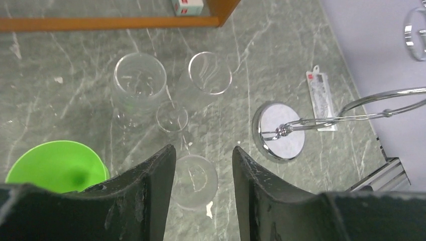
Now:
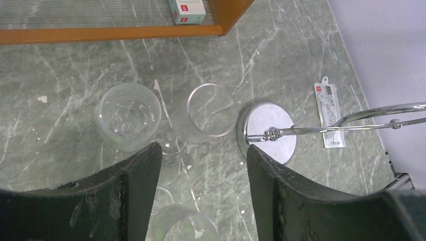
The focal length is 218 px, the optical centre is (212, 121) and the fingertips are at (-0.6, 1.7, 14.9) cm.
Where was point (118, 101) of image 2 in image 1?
[128, 72]
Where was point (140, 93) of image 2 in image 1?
[148, 64]
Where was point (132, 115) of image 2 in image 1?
[140, 89]
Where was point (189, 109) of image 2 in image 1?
[190, 73]
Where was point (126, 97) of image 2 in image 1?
[135, 69]
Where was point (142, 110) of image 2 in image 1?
[149, 84]
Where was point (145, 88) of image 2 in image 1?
[152, 58]
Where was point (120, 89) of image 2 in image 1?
[130, 60]
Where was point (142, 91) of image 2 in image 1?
[149, 62]
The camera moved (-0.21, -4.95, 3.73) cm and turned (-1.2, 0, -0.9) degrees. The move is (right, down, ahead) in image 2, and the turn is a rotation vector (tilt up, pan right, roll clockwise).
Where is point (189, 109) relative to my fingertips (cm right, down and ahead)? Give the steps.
In image 1: (190, 73)
Lens distortion: small
Corrected for the turn = (190, 73) rotated by (1.2, 0, 0.9) degrees = (191, 68)
Disparity in y = 68 − 109 = -41 px
Pixels from centre = 68 − 121 = -53 px
Depth = (focal length × move down − pixels from centre × move ahead) / disparity = (218 × (-4.95) − (-53) × 3.73) / (-41) = (-1079.1 − (-197.69)) / (-41) = -881.41 / (-41) = 21.5 cm
Right of the camera = (x − centre x) × depth / focal length = (189 − 212) × 21.5 / 218 = -2.3 cm
Down from the camera = (y − centre y) × depth / focal length = (109 − 121) × 21.5 / 218 = -1.2 cm
From the fingertips = (right, down, depth) − fingertips = (-2.3, -1.2, 21.5) − (-0.6, 1.7, 14.9) = (-1.7, -2.9, 6.6) cm
Between the fingers? no
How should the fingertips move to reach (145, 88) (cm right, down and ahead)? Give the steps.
In image 1: (152, 58)
Lens distortion: small
Corrected for the turn = (152, 58) rotated by (1.2, 0, 0.9) degrees = (153, 52)
Disparity in y = 52 − 88 = -36 px
Pixels from centre = 52 − 121 = -69 px
Depth = (focal length × move down − pixels from centre × move ahead) / disparity = (218 × (-4.95) − (-69) × 3.73) / (-36) = (-1079.1 − (-257.37)) / (-36) = -821.73 / (-36) = 22.8 cm
Right of the camera = (x − centre x) × depth / focal length = (145 − 212) × 22.8 / 218 = -7.0 cm
Down from the camera = (y − centre y) × depth / focal length = (88 − 121) × 22.8 / 218 = -3.5 cm
From the fingertips = (right, down, depth) − fingertips = (-7.0, -3.5, 22.8) − (-0.6, 1.7, 14.9) = (-6.4, -5.2, 7.9) cm
Between the fingers? no
